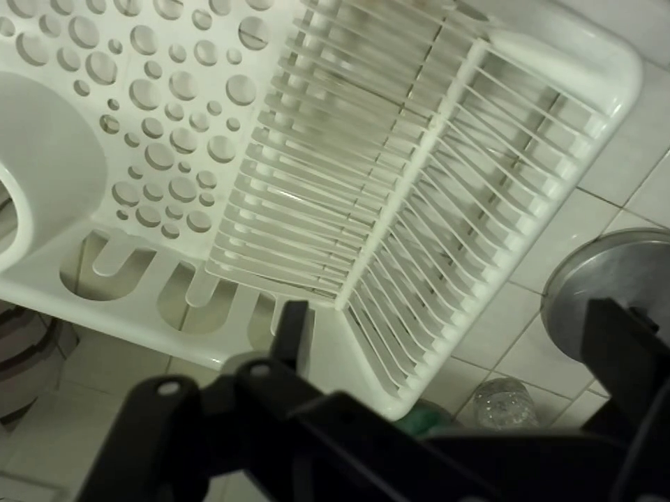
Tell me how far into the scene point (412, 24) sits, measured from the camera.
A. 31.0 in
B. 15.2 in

B

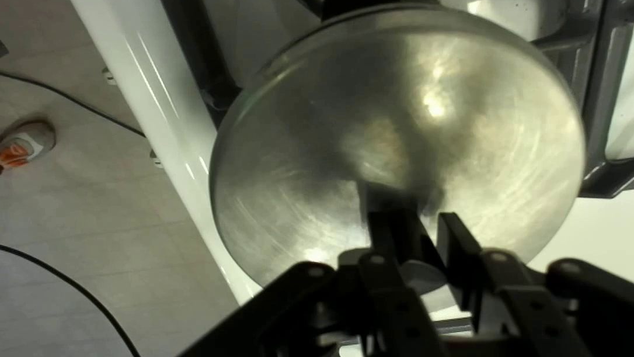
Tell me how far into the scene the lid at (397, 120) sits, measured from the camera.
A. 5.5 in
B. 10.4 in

A

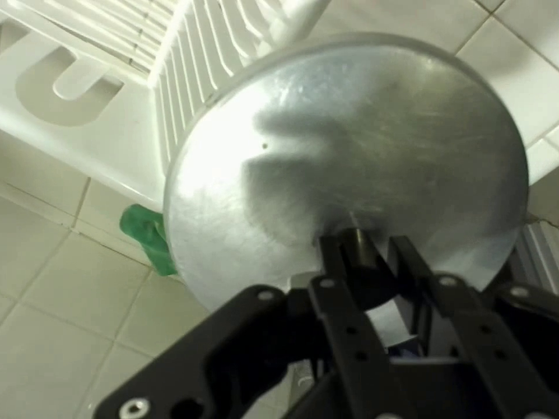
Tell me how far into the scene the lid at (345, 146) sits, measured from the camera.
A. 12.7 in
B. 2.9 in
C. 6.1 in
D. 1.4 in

C

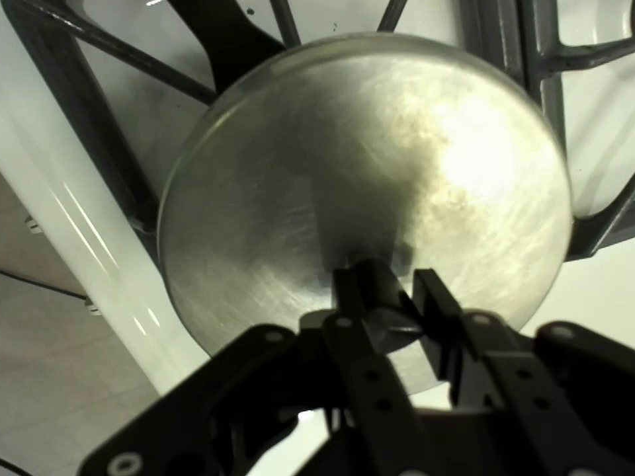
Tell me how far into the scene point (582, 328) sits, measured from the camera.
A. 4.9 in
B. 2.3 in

A

